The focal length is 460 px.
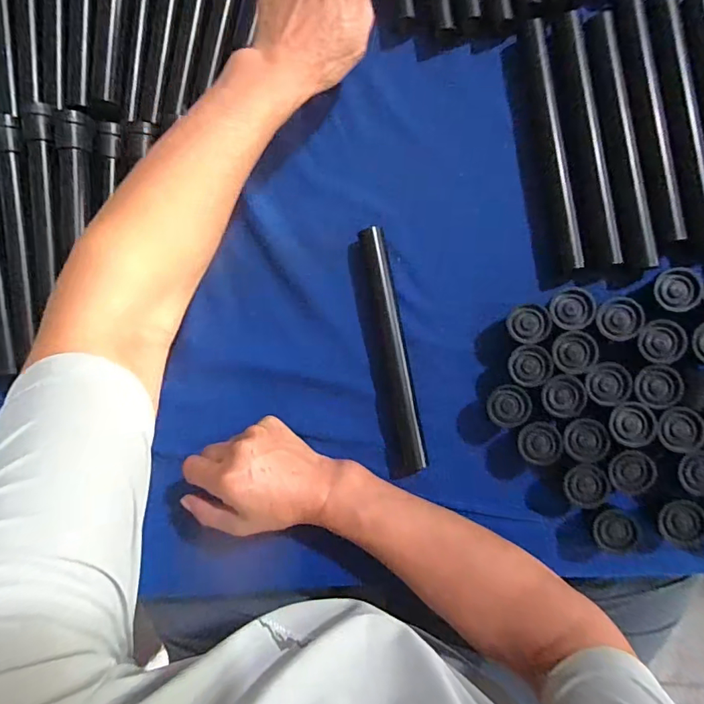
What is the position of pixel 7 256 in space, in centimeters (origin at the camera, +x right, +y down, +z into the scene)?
(-33.4, -9.3, 44.7)

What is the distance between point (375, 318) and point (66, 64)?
1.287 feet

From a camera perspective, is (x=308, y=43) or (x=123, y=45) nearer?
(x=308, y=43)

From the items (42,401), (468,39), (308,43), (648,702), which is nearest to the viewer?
(42,401)

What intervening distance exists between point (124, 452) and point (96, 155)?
13.41 inches

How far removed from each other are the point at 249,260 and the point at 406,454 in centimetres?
24.1

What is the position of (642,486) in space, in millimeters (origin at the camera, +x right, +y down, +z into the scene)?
(232, 107, 368)

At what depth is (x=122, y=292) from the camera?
0.921 feet

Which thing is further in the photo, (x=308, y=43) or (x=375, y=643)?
(x=308, y=43)

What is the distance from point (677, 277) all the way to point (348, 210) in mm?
285

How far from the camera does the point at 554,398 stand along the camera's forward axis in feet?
1.26

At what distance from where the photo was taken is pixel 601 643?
0.32 metres

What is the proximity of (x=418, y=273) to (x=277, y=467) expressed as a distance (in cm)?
21.8

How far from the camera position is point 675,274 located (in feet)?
1.21

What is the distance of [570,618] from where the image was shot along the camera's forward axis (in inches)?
13.23

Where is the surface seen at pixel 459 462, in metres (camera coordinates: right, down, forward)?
(0.097, 0.100, 0.414)

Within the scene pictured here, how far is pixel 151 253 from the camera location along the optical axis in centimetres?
29.4

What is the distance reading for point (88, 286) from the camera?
272 millimetres

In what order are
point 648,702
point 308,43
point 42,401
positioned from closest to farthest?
point 42,401 < point 648,702 < point 308,43

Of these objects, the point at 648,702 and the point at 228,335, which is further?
the point at 228,335

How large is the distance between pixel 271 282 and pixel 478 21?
30.2cm

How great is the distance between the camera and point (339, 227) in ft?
1.45

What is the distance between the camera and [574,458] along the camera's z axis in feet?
1.24
